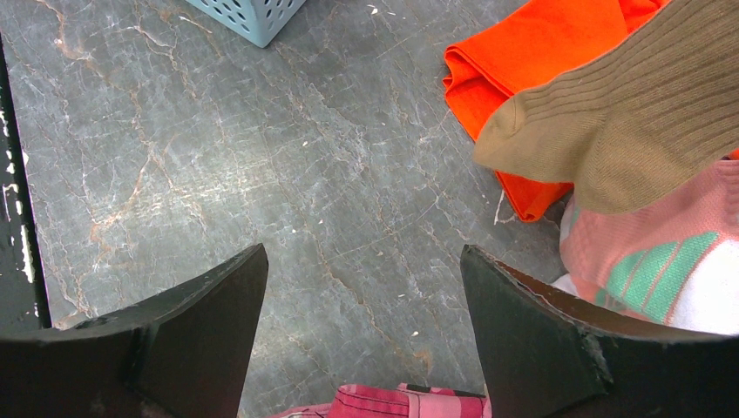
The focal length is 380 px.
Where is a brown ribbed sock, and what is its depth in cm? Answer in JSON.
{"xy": [620, 130], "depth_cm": 16.9}
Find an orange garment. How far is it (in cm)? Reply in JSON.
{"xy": [558, 32], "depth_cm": 35.7}
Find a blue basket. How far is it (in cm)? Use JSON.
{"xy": [240, 16], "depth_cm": 32.1}
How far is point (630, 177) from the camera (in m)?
0.172
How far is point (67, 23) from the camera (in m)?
0.334
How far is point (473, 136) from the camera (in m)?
0.356
